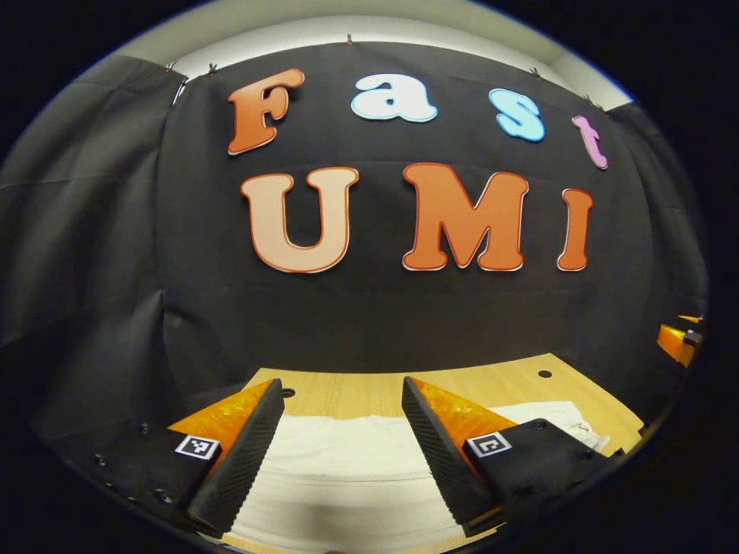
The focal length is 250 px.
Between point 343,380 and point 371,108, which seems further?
point 343,380

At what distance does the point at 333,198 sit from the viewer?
2.128 feet

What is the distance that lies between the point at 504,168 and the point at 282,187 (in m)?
0.694

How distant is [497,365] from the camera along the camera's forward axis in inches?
33.55

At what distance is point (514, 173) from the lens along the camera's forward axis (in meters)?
0.636

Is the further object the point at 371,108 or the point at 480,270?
the point at 480,270

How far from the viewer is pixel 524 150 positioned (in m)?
0.609

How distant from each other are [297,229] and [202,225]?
1.065 feet

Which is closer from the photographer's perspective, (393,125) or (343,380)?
(393,125)

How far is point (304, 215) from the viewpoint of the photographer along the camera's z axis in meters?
0.659

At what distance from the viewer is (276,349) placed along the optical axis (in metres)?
0.805

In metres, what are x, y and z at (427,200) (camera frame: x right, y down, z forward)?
(0.168, -0.244, 0.654)

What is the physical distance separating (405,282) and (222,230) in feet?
1.956

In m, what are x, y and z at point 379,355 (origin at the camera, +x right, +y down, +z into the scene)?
(0.041, 0.310, 0.815)

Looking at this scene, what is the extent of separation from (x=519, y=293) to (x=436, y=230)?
0.414 m

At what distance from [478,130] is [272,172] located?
0.661 m

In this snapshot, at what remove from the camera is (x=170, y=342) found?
604 millimetres

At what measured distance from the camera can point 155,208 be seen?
579mm

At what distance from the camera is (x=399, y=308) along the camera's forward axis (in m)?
0.764

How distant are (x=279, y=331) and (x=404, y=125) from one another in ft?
2.795

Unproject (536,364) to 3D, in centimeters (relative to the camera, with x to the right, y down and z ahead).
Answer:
(72.6, 40.9, 81.4)
